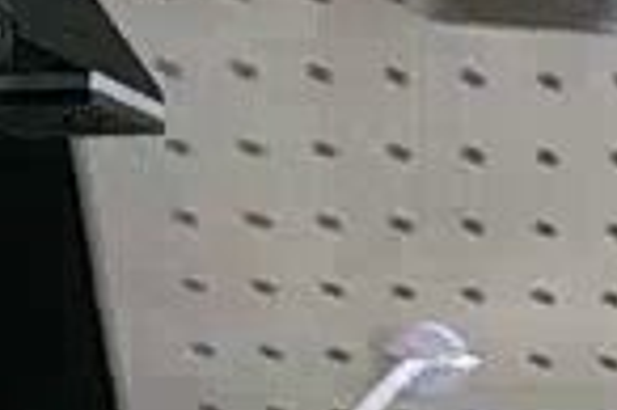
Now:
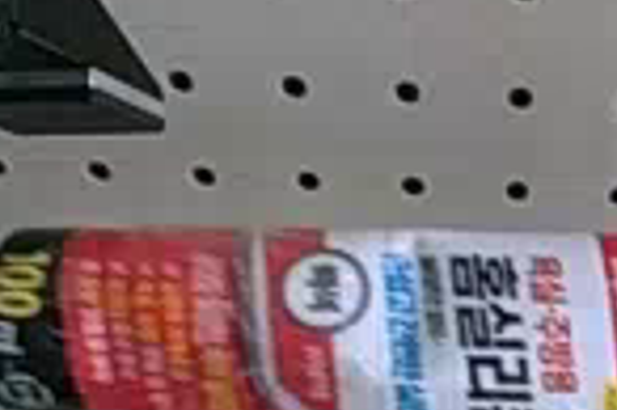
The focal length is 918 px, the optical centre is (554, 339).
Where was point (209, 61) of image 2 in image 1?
out of view
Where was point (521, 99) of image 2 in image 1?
out of view
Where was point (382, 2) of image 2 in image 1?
out of view
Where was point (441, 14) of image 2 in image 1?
out of view
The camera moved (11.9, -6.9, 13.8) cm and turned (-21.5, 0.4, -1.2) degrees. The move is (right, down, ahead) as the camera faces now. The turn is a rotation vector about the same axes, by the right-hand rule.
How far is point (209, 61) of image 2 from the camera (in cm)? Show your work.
Match in image 1: out of view, so can't triangulate
Estimated depth ~ 23.5 cm
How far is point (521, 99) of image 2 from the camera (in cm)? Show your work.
Match in image 1: out of view, so can't triangulate
Estimated depth ~ 24.5 cm
